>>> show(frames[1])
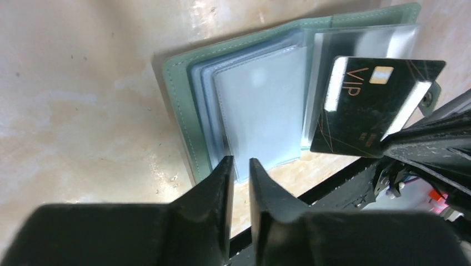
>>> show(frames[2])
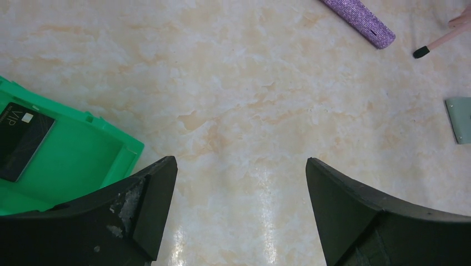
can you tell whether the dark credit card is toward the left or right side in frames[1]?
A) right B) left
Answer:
A
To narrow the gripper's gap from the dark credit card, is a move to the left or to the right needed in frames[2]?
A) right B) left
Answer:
B
